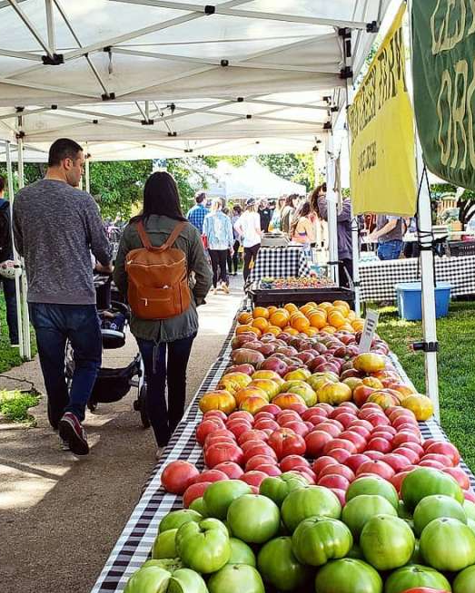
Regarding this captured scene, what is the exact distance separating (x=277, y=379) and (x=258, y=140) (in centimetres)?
855

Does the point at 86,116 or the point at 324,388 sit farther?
the point at 86,116

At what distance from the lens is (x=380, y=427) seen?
122 inches

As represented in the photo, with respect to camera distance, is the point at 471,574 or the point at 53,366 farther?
the point at 53,366

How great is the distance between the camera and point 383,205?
4.52 meters

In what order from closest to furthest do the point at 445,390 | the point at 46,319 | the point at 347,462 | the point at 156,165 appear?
the point at 347,462
the point at 46,319
the point at 445,390
the point at 156,165

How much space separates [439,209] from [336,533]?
1046 inches

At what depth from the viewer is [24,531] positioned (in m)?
4.78

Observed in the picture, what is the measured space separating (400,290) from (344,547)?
1105cm

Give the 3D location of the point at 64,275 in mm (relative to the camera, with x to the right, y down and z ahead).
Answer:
(-1143, -138, 5637)

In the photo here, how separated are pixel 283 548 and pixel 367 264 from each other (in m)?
12.8

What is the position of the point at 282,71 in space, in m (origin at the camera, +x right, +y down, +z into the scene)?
(0.37, -1.88, 7.38)

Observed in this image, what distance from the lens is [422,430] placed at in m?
3.47

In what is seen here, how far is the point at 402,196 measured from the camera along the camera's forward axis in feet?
13.1

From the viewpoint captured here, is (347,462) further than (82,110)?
No

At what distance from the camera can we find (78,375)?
598cm

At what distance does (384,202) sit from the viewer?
4.45m

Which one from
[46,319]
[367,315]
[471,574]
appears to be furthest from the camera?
[46,319]

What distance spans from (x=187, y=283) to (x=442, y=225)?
1633cm

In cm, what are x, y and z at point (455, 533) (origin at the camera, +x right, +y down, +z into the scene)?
(49, 53, 187)

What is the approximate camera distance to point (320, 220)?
1703 cm

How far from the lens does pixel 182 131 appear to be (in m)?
11.1

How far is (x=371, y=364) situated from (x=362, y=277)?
1045 centimetres
